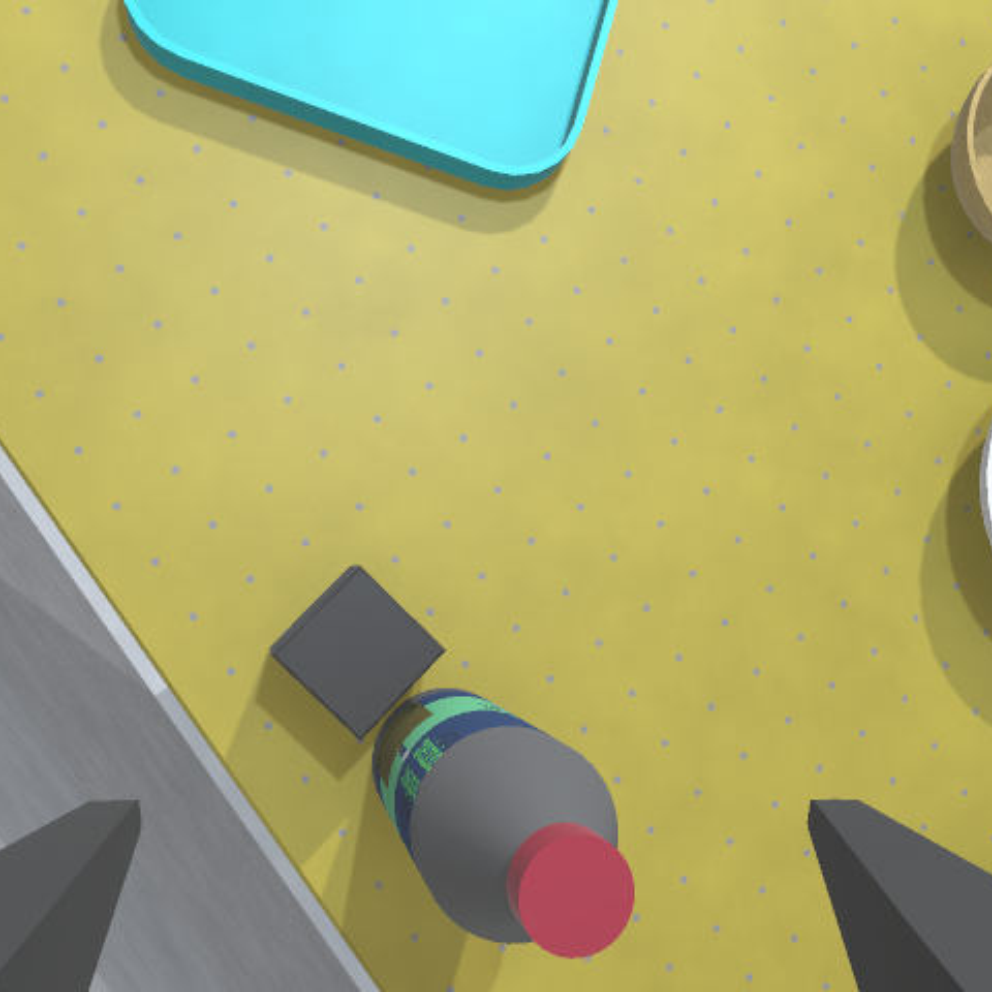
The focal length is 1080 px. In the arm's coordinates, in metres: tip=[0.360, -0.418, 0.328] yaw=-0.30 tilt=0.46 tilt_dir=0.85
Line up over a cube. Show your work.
Cube: at (356, 652)
Where the gripper would land: (324, 644)
Gap right in the picture ≈ 0.011 m
Gap up in the picture ≈ -0.003 m
Picture right, in the arm's axes = (cos(yaw), sin(yaw)) = (cos(-0.30), sin(-0.30)) = (0.955, -0.296)
Picture up, in the arm's axes = (-sin(yaw), cos(yaw)) = (0.296, 0.955)
Move = gap right × picture right + gap up × picture up = 0.011 × (0.955, -0.296) + (-0.003) × (0.296, 0.955) = (0.010, -0.006) m
New position = tip + move = (0.360, -0.418) + (0.010, -0.006) = (0.370, -0.424) m
Length of the move = √(0.010² + (-0.006)²) = 0.012 m
Already lined up (within 0.02 m)? 0.012 < 0.02, so yes
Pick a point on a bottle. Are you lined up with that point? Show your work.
Bottle: at (503, 823)
Where the gripper would land: (324, 644)
Gap right in the picture ≈ 0.041 m
Gap up in the picture ≈ -0.041 m
Picture right, in the arm's axes = (cos(yaw), sin(yaw)) = (cos(-0.30), sin(-0.30)) = (0.955, -0.296)
Picture up, in the arm's axes = (-sin(yaw), cos(yaw)) = (0.296, 0.955)
Move = gap right × picture right + gap up × picture up = 0.041 × (0.955, -0.296) + (-0.041) × (0.296, 0.955) = (0.027, -0.051) m
New position = tip + move = (0.360, -0.418) + (0.027, -0.051) = (0.387, -0.469) m
Length of the move = √(0.027² + (-0.051)²) = 0.058 m
Lined up (within 0.02 m)? 0.058 ≥ 0.02, so no
